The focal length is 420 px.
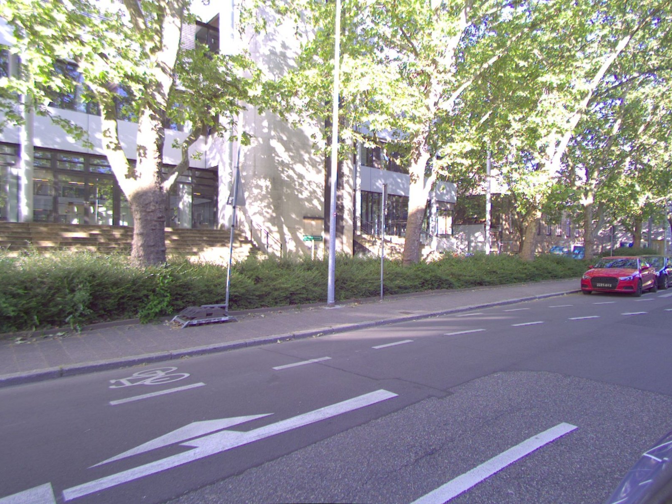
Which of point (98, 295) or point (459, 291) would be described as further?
point (459, 291)

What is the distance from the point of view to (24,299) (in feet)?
21.5

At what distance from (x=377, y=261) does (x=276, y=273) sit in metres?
4.16

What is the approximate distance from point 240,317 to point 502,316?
6.09 meters

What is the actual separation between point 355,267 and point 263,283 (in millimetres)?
3437

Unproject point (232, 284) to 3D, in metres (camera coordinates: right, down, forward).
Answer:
(-2.32, 0.70, 9.27)

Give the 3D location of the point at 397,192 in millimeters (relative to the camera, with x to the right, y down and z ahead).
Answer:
(4685, -4386, 32272)

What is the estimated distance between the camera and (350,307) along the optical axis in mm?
10389

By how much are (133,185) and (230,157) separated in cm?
1067

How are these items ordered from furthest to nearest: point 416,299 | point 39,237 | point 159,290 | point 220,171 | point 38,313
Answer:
point 220,171, point 39,237, point 416,299, point 159,290, point 38,313

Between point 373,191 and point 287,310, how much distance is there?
2454 cm

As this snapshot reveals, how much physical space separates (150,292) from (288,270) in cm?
395

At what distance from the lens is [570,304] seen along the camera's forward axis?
12201 millimetres

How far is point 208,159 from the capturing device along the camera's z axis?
21.6 m

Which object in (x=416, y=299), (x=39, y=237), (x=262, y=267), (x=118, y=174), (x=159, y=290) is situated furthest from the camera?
(x=39, y=237)

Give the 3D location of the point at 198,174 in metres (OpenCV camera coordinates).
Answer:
(-8.11, -4.38, 24.23)

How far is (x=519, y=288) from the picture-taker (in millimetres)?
15950

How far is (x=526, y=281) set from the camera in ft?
59.5

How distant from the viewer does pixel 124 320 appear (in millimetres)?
7432

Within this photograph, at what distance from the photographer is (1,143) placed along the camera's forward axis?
642 inches

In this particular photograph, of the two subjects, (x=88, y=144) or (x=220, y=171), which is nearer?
(x=88, y=144)

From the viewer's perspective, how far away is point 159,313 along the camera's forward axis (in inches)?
313

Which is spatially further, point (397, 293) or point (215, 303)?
point (397, 293)
